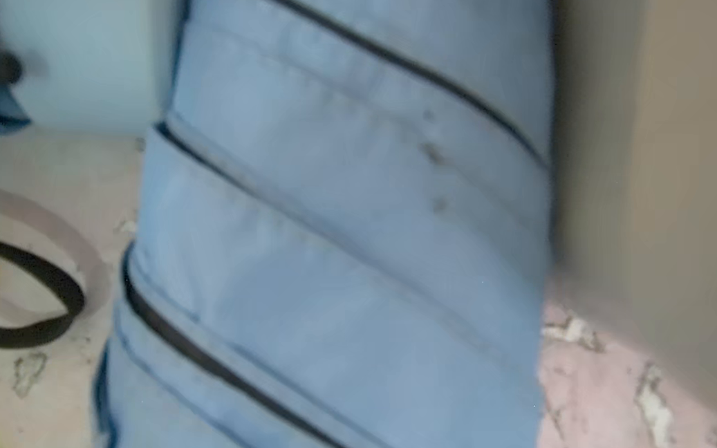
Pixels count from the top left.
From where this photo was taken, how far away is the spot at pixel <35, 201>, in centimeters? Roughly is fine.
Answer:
9 centimeters
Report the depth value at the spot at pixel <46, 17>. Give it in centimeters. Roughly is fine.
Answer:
6 centimeters
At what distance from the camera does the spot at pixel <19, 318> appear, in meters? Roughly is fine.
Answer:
0.08 meters
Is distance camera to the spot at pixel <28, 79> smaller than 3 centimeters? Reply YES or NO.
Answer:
NO
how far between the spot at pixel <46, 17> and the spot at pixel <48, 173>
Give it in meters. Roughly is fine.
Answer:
0.04 meters
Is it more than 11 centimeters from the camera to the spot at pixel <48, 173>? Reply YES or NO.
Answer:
NO
